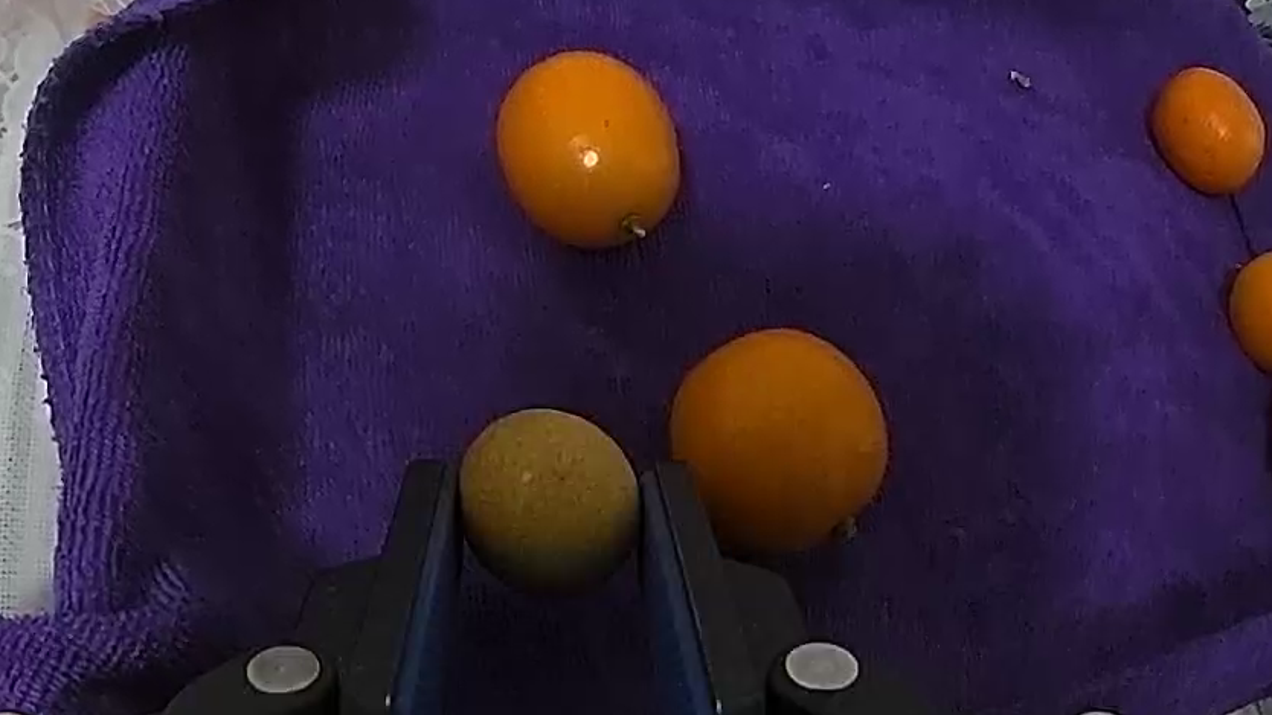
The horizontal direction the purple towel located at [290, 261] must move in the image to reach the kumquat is right.
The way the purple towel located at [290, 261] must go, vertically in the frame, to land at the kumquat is up.
